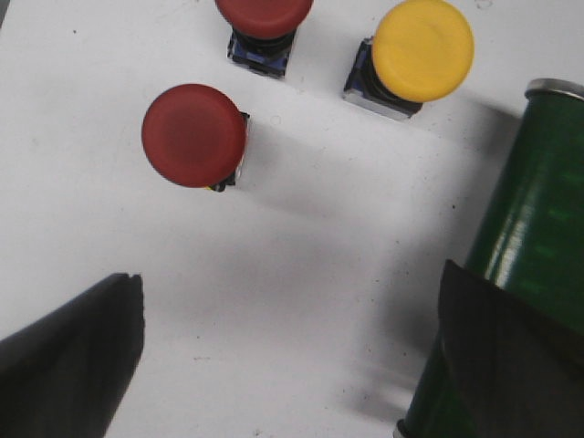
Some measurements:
What is the depth value of pixel (482, 159)?
[a] 54 mm
[b] 25 mm
[c] 246 mm
[d] 115 mm
Answer: [c]
What is the depth value of pixel (366, 155)?
[a] 244 mm
[b] 169 mm
[c] 353 mm
Answer: [a]
What is the depth value of pixel (186, 67)?
[a] 239 mm
[b] 117 mm
Answer: [a]
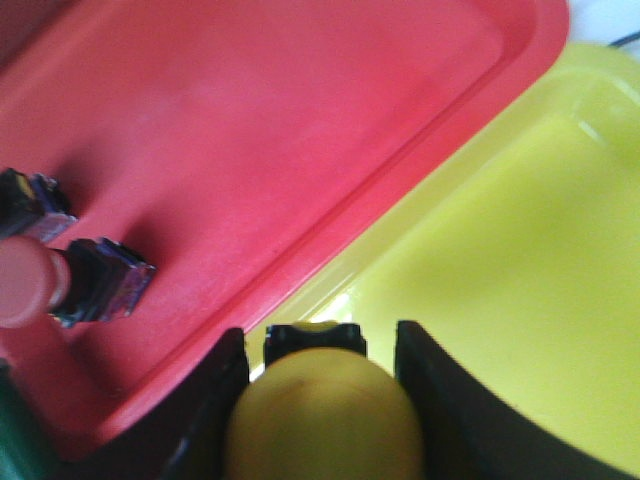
What is the depth value of pixel (616, 170)?
[a] 151 mm
[b] 101 mm
[c] 67 mm
[d] 227 mm
Answer: [d]
What is the depth value of pixel (374, 286)?
[a] 470 mm
[b] 916 mm
[c] 1783 mm
[d] 242 mm
Answer: [d]
What is the depth value of pixel (313, 464)?
[a] 39 mm
[b] 82 mm
[c] 120 mm
[d] 56 mm
Answer: [b]
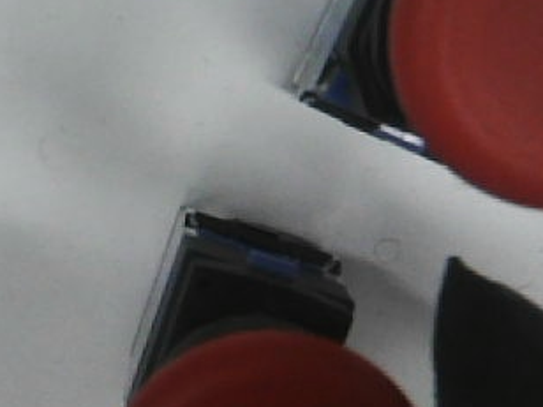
What is the depth value of pixel (369, 300)?
[a] 79 mm
[b] 174 mm
[c] 259 mm
[d] 117 mm
Answer: [b]
What is the depth value of pixel (357, 83)?
[a] 32 mm
[b] 67 mm
[c] 15 mm
[d] 142 mm
Answer: [d]
What is the depth value of pixel (457, 166)?
[a] 96 mm
[b] 147 mm
Answer: [a]
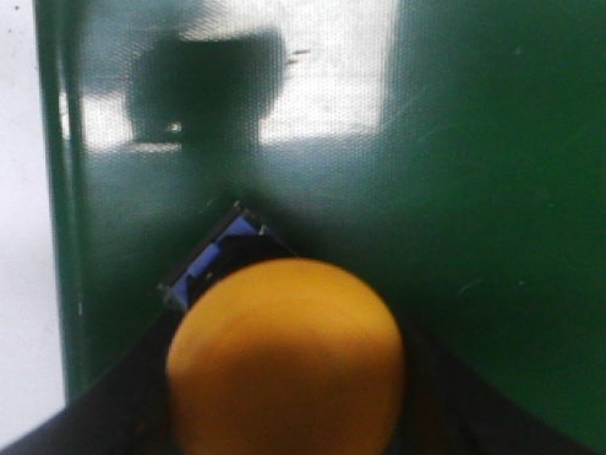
What is the depth value of pixel (269, 33)?
[a] 90 mm
[b] 155 mm
[c] 453 mm
[d] 265 mm
Answer: [b]
What is the depth value of pixel (542, 61)?
[a] 164 mm
[b] 104 mm
Answer: [a]
What is the depth value of pixel (299, 86)?
[a] 84 mm
[b] 158 mm
Answer: [b]
